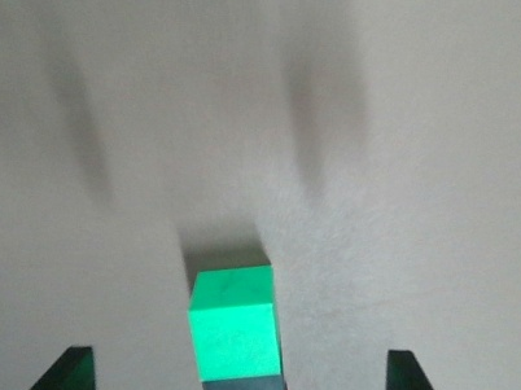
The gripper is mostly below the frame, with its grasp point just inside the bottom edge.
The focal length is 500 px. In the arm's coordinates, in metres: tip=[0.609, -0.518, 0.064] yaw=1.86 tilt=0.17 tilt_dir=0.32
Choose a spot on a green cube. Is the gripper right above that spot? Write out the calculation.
Green cube: pixel (231, 309)
Where the gripper would land: (246, 335)
Offset right in the picture ≈ -0.005 m
Offset up in the picture ≈ 0.011 m
Picture right, in the arm's axes = (cos(yaw), sin(yaw)) = (cos(1.86), sin(1.86)) = (-0.285, 0.958)
Picture up, in the arm's axes = (-sin(yaw), cos(yaw)) = (-0.958, -0.285)
Move = offset right × picture right + offset up × picture up = -0.005 × (-0.285, 0.958) + 0.011 × (-0.958, -0.285) = (-0.009, -0.008) m
Target = tip + move = (0.609, -0.518) + (-0.009, -0.008) = (0.600, -0.526) m
Length of the move = √((-0.009)² + (-0.008)²) = 0.012 m
Lined up (within 0.02 m)? 0.012 < 0.02, so yes
